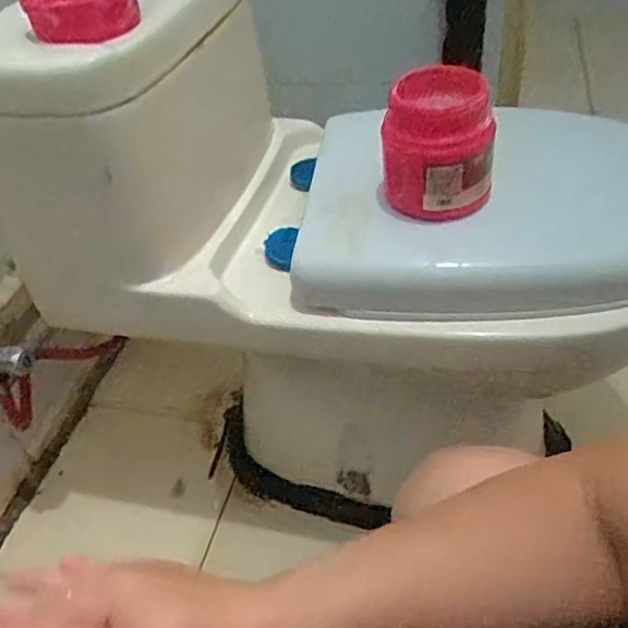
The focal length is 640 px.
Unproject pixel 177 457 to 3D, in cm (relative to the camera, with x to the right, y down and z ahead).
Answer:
(-22.1, 23.2, 102.9)

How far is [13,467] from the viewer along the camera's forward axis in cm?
99.5

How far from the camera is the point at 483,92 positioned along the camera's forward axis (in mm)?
545

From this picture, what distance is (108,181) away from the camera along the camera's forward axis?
0.57 meters

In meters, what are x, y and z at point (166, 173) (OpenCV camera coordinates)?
(-0.146, -0.138, 0.629)

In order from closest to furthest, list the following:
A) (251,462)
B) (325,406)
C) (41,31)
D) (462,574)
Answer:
(462,574) < (41,31) < (325,406) < (251,462)

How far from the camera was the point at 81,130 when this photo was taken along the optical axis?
52.3 cm

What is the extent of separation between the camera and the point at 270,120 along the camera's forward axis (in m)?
0.88

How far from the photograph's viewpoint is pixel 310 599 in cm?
34.1

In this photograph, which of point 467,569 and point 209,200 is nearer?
point 467,569

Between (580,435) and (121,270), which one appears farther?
(580,435)

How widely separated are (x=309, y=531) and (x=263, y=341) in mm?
391

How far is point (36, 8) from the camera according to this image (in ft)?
1.68

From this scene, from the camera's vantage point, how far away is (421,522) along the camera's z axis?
0.36 metres

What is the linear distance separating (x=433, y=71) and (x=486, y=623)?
0.43 metres

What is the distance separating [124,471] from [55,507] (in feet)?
0.38

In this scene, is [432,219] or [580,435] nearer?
[432,219]

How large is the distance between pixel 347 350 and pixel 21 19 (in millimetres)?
399

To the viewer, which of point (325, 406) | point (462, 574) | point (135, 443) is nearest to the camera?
point (462, 574)

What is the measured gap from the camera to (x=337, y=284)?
576 millimetres

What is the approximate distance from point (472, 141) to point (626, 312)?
20.2 centimetres

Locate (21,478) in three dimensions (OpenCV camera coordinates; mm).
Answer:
(-460, 258, 1001)

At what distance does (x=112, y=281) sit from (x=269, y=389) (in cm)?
31.7
